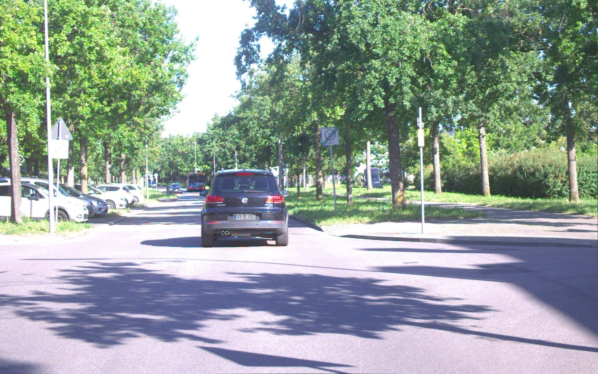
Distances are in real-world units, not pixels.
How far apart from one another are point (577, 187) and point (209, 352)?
139 feet

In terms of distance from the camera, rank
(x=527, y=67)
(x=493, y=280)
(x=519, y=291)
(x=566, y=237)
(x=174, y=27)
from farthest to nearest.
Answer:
(x=174, y=27) → (x=527, y=67) → (x=566, y=237) → (x=493, y=280) → (x=519, y=291)

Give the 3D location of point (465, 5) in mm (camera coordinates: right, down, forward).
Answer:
(5464, -5723, 34622)

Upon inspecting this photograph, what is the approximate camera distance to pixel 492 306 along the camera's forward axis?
11.4 metres

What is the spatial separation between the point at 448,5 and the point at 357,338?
25618 mm

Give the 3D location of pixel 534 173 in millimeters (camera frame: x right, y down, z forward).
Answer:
(11791, -471, 52937)

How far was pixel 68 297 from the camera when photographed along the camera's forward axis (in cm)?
1309

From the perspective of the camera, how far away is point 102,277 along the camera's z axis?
15.5 meters

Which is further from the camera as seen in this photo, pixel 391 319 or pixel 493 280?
pixel 493 280

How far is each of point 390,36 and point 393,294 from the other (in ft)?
66.3

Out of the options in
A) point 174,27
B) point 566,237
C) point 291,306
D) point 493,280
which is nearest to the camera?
point 291,306

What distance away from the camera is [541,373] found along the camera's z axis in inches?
310

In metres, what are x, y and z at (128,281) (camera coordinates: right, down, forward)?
(-2.32, 1.35, 14.75)

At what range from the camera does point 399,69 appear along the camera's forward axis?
2983cm

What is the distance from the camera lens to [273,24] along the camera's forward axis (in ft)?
115

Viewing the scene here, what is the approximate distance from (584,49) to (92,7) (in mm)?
14961

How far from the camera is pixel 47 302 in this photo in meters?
12.7

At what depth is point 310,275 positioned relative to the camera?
49.0ft

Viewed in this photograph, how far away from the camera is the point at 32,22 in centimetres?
3109

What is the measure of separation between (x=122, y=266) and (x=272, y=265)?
2562mm

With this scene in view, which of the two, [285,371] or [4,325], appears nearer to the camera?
[285,371]

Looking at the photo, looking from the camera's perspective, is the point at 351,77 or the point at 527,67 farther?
the point at 527,67

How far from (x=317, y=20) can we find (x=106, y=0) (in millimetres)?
6850
